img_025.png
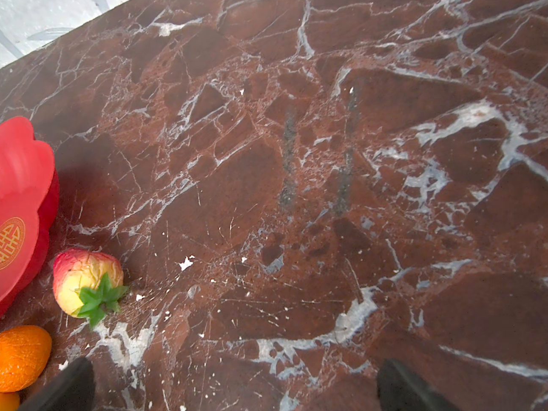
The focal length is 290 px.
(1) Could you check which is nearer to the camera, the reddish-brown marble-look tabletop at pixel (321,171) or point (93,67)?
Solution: the reddish-brown marble-look tabletop at pixel (321,171)
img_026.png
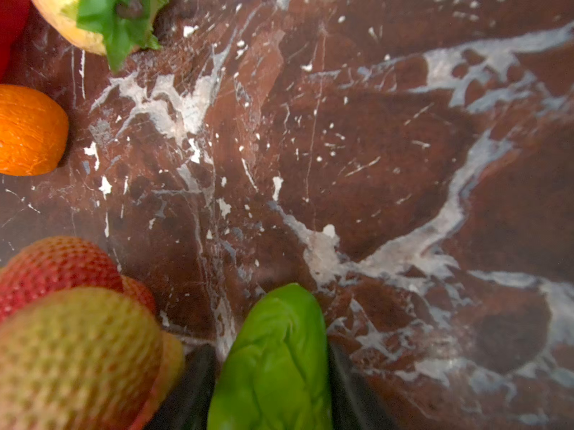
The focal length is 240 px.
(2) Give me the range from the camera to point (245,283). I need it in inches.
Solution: 4.5 inches
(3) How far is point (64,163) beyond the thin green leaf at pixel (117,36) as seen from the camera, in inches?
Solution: 1.8 inches
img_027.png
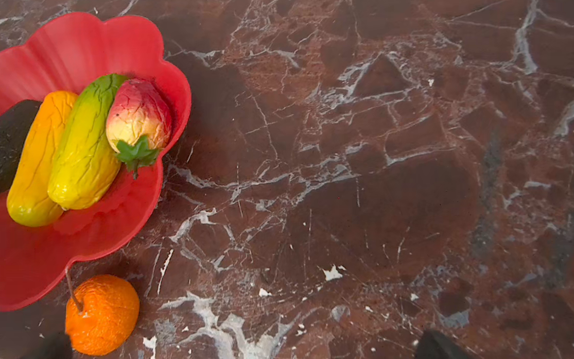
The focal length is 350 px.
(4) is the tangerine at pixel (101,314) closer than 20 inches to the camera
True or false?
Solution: true
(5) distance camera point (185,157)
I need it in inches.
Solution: 11.9 inches
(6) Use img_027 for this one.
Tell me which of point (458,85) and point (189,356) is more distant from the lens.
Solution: point (458,85)
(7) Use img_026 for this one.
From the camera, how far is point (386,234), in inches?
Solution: 3.9 inches
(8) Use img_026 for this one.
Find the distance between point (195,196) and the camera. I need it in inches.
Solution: 4.8 inches
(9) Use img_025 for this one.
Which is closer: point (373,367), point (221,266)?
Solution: point (373,367)
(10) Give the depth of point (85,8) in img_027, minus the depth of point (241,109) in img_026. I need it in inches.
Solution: 10.7 inches
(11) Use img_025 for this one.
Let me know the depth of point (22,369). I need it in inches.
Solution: 8.2 inches
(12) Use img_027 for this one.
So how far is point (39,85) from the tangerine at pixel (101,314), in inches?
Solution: 9.4 inches
